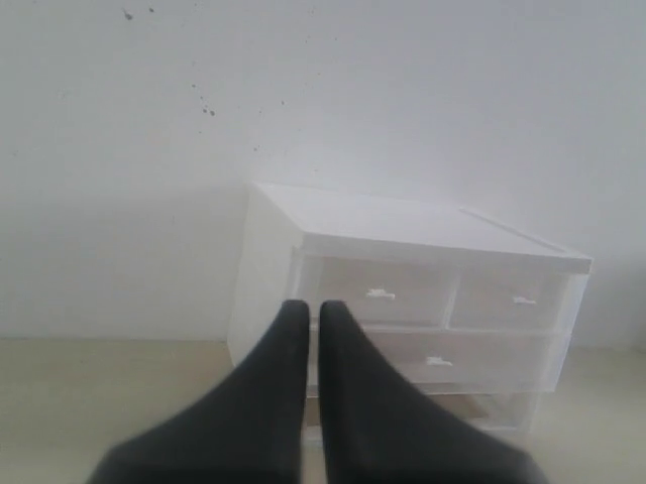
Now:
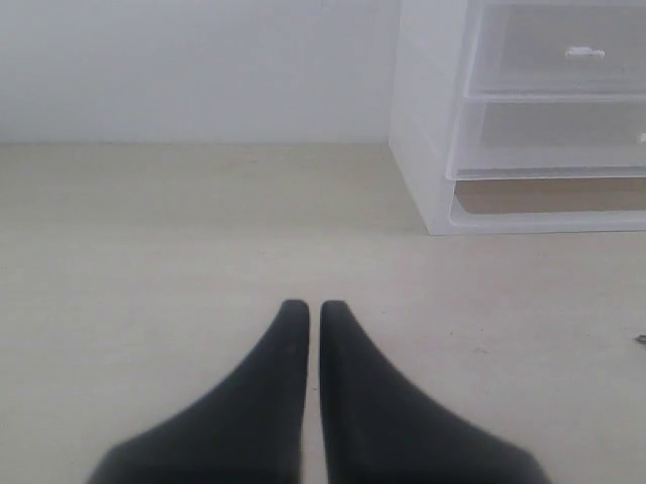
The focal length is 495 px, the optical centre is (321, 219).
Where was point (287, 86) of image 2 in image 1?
[137, 288]
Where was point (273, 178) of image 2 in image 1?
[109, 384]
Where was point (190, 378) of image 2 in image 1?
out of view
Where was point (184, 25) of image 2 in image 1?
[37, 229]
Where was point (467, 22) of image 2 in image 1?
[296, 266]
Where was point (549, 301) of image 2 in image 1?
out of view
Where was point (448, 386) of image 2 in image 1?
out of view
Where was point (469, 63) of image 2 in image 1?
[298, 296]
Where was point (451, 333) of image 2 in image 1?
out of view
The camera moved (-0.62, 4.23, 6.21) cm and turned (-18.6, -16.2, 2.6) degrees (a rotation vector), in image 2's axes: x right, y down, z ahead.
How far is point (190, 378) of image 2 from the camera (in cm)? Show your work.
In image 1: out of view, so can't triangulate
Depth ≈ 34.3 cm
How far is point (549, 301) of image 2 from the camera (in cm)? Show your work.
In image 1: out of view, so can't triangulate
Depth ≈ 40.9 cm
